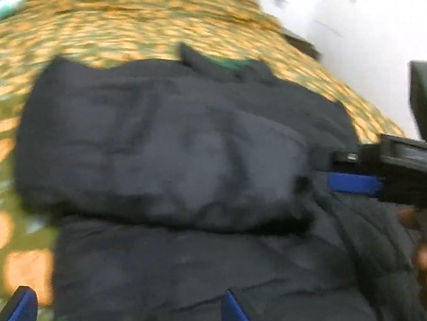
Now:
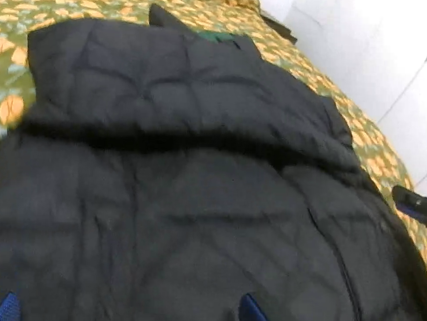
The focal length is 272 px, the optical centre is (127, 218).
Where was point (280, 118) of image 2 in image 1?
[282, 123]
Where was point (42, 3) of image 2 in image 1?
[86, 47]
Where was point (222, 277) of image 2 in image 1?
[234, 226]
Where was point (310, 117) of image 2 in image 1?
[311, 120]
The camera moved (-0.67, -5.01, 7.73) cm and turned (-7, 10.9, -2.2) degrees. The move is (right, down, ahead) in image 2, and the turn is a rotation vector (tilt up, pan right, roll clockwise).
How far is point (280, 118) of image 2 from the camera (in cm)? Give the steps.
In image 1: (282, 123)
Lens distortion: too large to triangulate
Depth by eye ≈ 21.6 cm
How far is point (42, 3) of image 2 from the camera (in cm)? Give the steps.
In image 1: (86, 47)
Lens distortion: too large to triangulate
Depth by eye ≈ 40.0 cm
